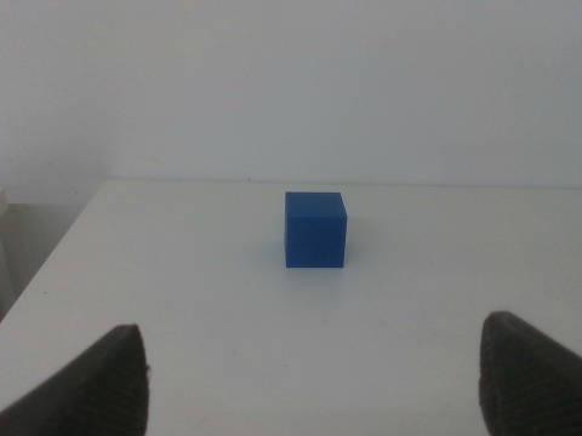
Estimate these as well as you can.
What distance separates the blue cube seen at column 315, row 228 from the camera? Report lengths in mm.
468
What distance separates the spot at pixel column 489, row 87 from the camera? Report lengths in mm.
600
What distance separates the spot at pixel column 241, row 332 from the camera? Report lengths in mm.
410
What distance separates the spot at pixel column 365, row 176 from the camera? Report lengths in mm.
649
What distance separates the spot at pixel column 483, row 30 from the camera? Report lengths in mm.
573
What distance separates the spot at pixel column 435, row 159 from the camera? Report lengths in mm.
639
